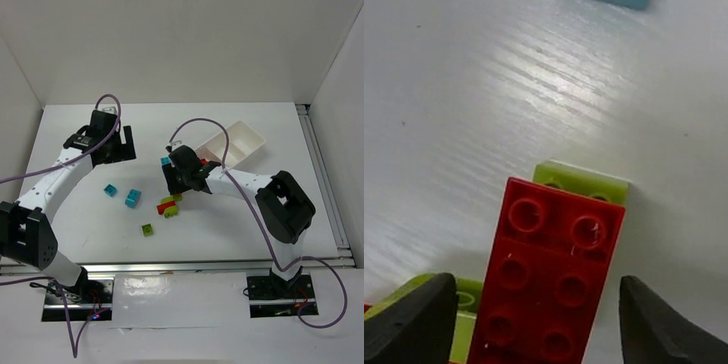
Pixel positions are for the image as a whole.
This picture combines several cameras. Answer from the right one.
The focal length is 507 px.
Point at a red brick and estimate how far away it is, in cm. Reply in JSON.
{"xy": [547, 295], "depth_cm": 13.5}
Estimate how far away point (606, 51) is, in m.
0.175
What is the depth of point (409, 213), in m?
0.198
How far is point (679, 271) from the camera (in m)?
0.186
